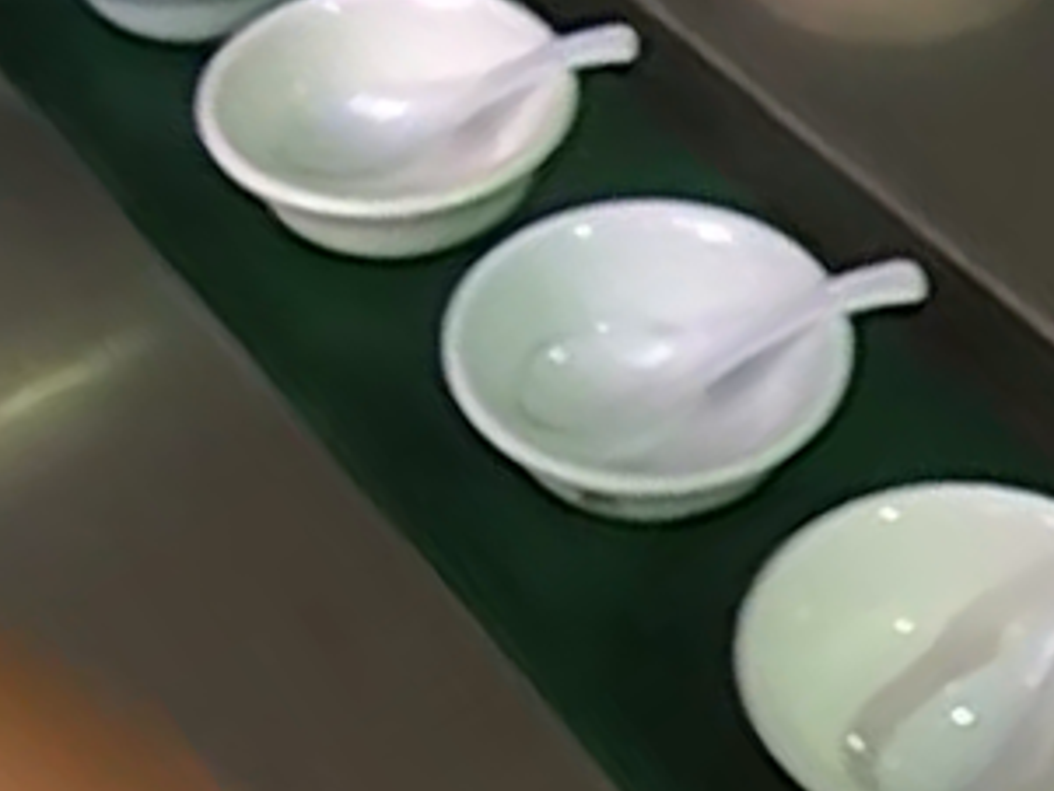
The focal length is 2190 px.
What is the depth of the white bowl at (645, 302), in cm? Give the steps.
Edges: (439, 361), (855, 361)
Physical size ≈ 12.1 cm
Size in pixels = 855 - 439 = 416 px
Distance = focal length × physical size / size in pixels = 2190 × 12.1 / 416 = 63.7 cm
